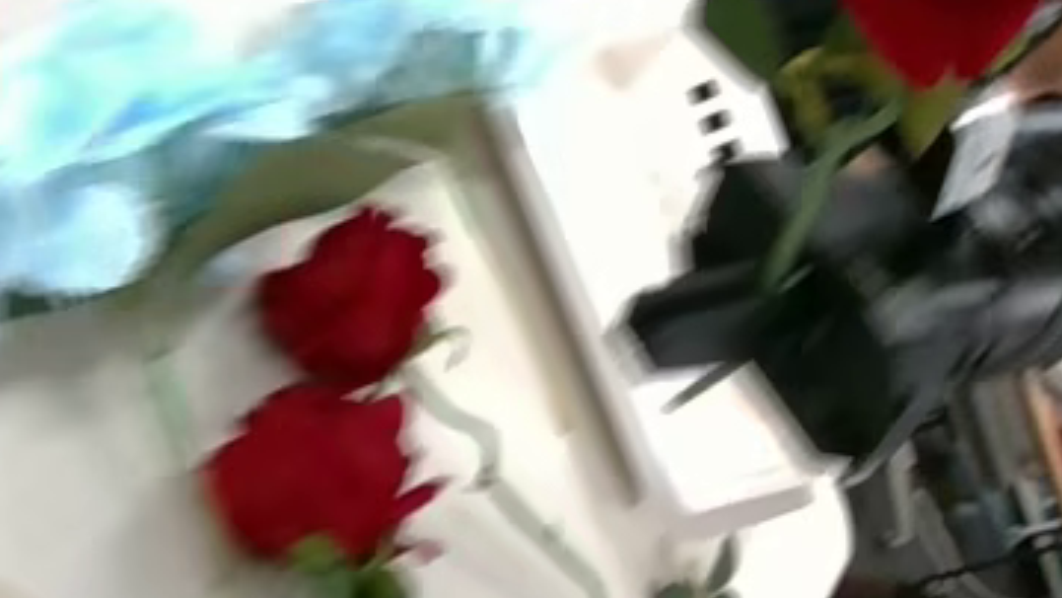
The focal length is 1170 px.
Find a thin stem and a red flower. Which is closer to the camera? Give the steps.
Thin stem: at (486, 436), depth ≈ 62.0 cm
Red flower: at (359, 300), depth ≈ 48.5 cm
Depths: 48.5 < 62.0
Answer: red flower
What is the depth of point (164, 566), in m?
0.417
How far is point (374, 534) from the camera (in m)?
0.427
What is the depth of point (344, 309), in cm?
48.3
